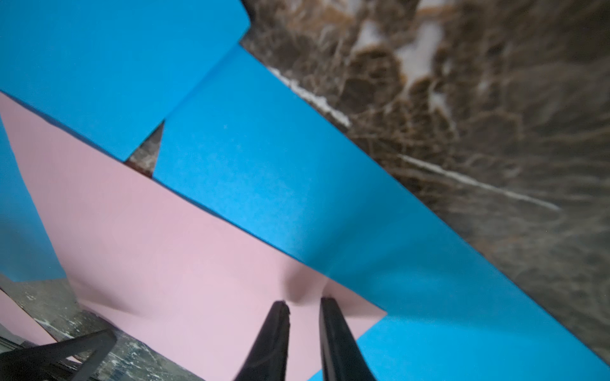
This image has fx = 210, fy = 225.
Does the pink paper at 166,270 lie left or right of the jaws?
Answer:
I'd say left.
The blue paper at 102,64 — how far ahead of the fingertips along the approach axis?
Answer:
Around 1.2 cm to go.
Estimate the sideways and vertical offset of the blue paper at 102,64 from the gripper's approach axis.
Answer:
The gripper should go 6.3 cm to the left and 9.1 cm up.
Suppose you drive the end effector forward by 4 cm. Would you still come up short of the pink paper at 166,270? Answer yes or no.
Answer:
no
